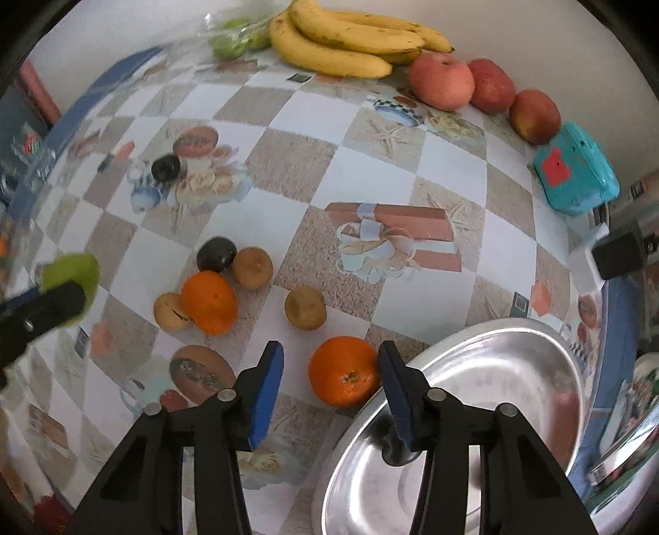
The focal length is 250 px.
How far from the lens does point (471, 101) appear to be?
8.43 inches

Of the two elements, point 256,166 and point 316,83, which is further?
point 316,83

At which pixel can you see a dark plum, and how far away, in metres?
[216, 254], 0.141 metres

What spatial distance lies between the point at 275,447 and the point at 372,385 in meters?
0.08

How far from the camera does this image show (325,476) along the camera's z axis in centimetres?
10.5

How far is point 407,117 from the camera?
0.20 metres

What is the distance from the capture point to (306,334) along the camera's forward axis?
0.506ft

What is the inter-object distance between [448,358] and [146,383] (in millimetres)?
205

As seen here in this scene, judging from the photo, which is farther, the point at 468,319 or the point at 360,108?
the point at 360,108

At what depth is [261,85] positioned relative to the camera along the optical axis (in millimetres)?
204

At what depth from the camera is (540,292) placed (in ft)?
0.54

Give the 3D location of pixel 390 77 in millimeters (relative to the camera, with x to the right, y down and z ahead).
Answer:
(74, -245, 220)

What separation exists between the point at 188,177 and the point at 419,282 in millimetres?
202

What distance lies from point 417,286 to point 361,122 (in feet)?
0.50

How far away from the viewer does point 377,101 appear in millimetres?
202

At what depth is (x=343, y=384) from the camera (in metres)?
0.12

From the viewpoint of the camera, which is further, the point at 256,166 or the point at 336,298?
the point at 256,166

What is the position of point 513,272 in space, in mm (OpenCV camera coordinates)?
(153, -9, 168)

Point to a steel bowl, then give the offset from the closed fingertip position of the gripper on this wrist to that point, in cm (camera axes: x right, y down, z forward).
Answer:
(515,350), offset (13.4, 1.2, 1.1)
